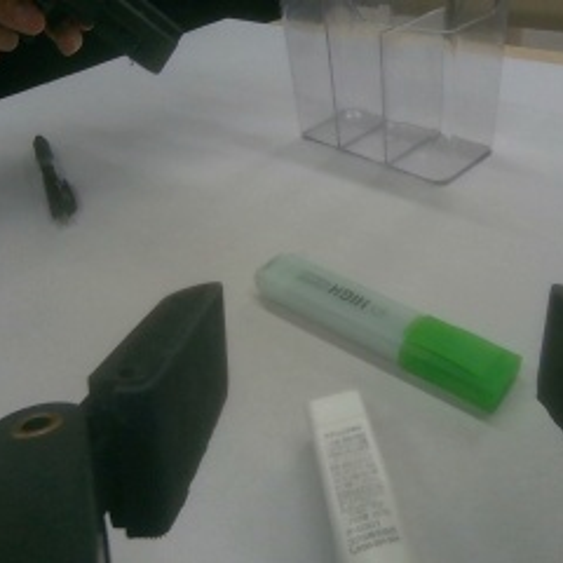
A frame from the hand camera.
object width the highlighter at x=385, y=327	22 mm.
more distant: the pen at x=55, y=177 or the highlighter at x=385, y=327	The pen.
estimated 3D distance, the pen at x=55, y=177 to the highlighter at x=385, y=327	269 mm.
